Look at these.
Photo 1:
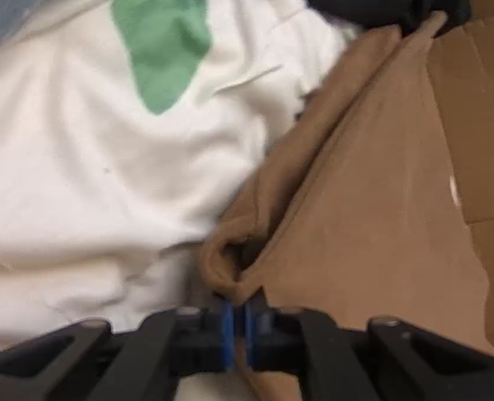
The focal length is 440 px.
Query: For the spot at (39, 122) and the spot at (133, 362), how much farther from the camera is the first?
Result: Roughly 4 cm.
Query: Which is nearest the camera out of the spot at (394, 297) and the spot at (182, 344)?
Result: the spot at (182, 344)
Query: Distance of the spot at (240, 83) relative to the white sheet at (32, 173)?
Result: About 10 cm, straight-line.
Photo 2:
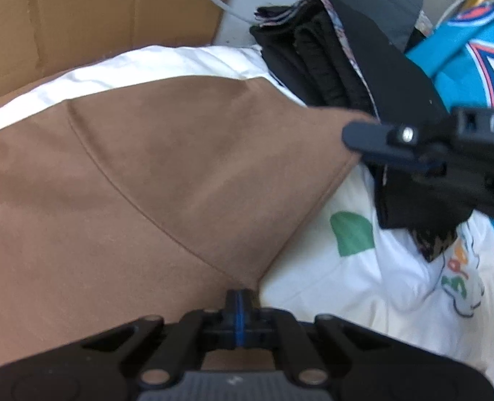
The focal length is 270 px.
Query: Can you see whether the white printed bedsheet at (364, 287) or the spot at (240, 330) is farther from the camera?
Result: The white printed bedsheet at (364, 287) is more distant.
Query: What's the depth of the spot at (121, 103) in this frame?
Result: Roughly 19 cm from the viewpoint.
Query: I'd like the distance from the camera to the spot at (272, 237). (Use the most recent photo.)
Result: It's roughly 16 cm from the lens.
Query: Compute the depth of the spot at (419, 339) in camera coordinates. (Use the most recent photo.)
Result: Roughly 16 cm.
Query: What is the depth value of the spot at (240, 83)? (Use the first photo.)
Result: Close to 18 cm.
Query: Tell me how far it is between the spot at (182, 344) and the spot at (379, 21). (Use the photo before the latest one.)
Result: I'd say 27 cm.
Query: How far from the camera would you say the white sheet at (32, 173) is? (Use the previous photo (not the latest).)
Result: Estimated at 11 cm.
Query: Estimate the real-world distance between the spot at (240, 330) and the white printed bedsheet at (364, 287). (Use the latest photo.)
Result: Straight line: 12 cm.
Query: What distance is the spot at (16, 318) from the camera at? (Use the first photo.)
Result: 11 cm.
